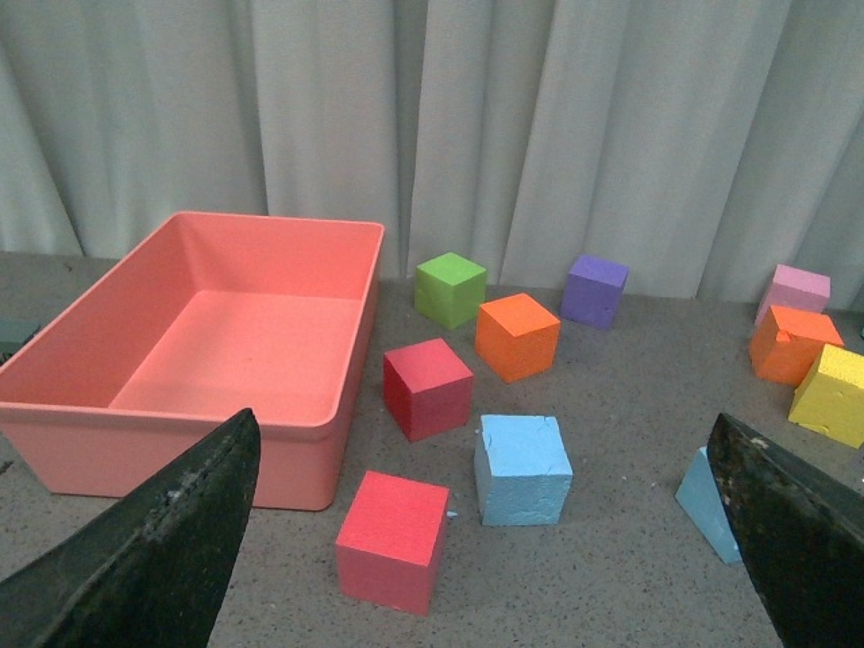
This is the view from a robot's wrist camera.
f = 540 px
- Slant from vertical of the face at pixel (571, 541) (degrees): 90
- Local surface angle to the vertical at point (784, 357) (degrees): 0
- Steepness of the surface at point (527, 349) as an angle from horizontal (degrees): 90
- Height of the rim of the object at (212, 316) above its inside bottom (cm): 10.0
